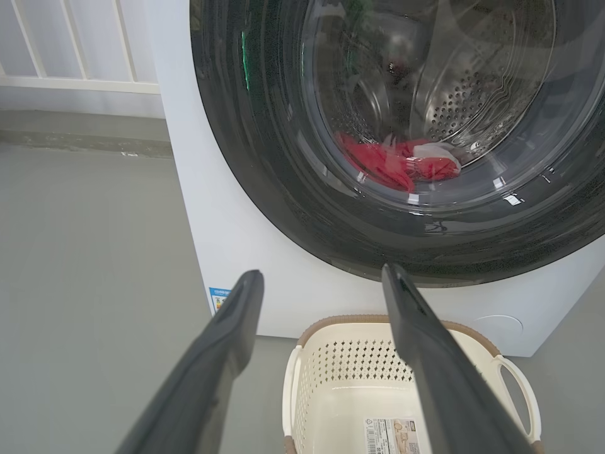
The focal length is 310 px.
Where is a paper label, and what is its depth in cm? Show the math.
Position in the image: (392, 439)
Edges: (365, 436), (417, 436)
Apparent span = 417 - 365 = 52 px
Physical span ≈ 7.2 cm
Distance from the camera = focal length · physical span / apparent span = 310 · 7.2 / 52 = 42.9 cm
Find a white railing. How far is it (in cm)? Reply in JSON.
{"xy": [143, 89], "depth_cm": 89.7}
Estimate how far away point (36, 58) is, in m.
0.857
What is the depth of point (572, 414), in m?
0.464
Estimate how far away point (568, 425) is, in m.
0.450
